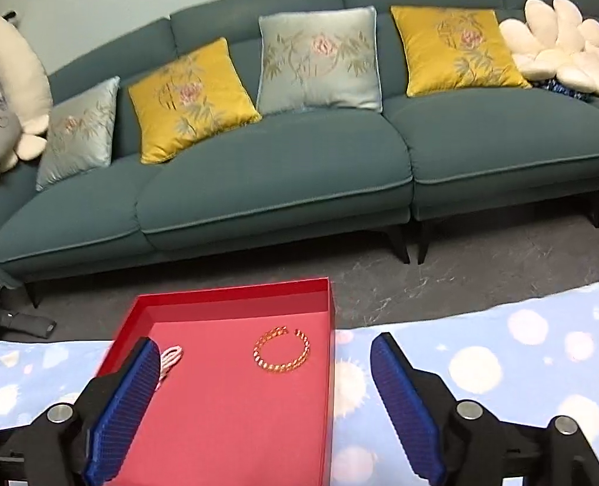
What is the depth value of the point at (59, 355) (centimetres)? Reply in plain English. Measured from the camera, the point at (59, 355) is 40.9 centimetres away.
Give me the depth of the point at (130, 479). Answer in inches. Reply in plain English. The point at (130, 479) is at a depth of 10.1 inches.
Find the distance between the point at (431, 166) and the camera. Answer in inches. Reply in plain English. The point at (431, 166) appears at a camera distance of 30.8 inches.
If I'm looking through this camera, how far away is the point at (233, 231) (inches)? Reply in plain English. In this image, the depth of the point at (233, 231) is roughly 34.4 inches.
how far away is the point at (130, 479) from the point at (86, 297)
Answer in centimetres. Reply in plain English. From the point at (86, 297) to the point at (130, 479) it is 116.6 centimetres.
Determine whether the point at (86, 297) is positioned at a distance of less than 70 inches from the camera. Yes.
